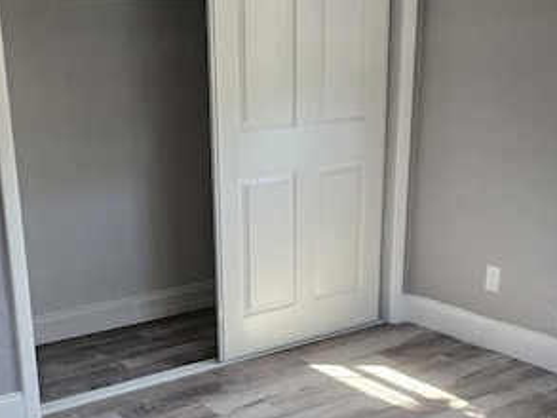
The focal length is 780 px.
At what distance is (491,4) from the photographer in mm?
3496

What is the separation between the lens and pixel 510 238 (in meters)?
3.54

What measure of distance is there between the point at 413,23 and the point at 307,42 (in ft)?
1.89

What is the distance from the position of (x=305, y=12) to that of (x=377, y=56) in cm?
47

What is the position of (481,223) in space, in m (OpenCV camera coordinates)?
(0.93, 0.07, 3.65)

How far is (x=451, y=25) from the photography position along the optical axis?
367 centimetres

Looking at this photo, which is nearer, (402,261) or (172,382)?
(172,382)

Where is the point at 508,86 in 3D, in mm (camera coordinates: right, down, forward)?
(976, -511, 3470)

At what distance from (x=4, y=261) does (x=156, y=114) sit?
1.47 meters

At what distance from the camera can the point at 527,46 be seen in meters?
3.38

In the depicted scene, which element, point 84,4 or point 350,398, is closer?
point 350,398

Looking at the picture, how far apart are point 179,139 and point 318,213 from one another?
0.93 m

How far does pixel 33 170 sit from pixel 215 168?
3.22 feet

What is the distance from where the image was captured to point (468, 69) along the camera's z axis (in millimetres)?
3625

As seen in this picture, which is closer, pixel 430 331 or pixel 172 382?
pixel 172 382

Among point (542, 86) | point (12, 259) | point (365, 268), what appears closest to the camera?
point (12, 259)

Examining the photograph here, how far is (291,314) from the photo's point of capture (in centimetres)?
368

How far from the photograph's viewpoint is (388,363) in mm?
3501

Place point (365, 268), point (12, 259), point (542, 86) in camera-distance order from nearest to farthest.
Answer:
point (12, 259), point (542, 86), point (365, 268)

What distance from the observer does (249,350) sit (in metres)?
3.56

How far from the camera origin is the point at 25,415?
2.89 metres

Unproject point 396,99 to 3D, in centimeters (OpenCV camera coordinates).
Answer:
(56, -51, 383)

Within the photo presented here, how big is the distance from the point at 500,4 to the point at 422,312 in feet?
4.86
